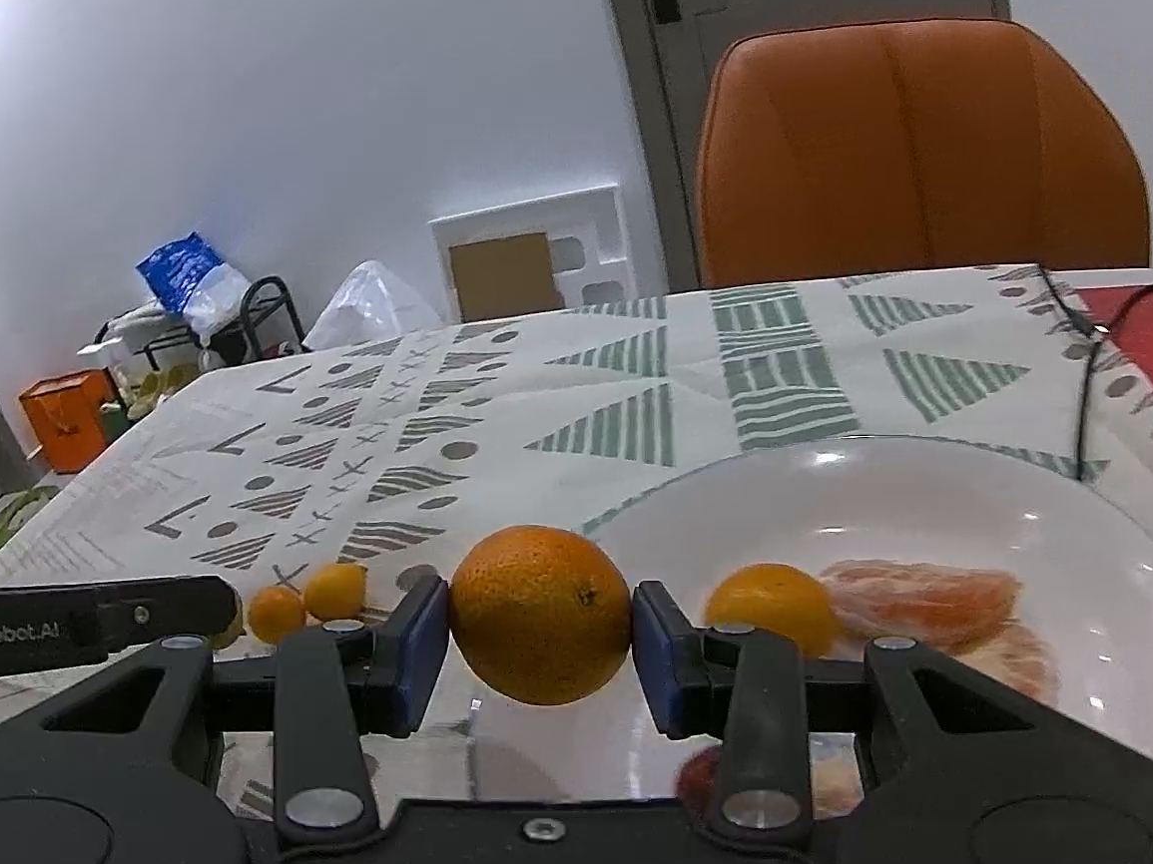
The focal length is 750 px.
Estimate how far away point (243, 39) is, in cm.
160.1
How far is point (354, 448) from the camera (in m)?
0.417
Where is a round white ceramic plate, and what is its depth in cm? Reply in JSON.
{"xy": [1108, 601], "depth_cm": 16.9}
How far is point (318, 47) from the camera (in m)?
1.591
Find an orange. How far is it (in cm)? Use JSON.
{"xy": [536, 596], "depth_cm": 12.4}
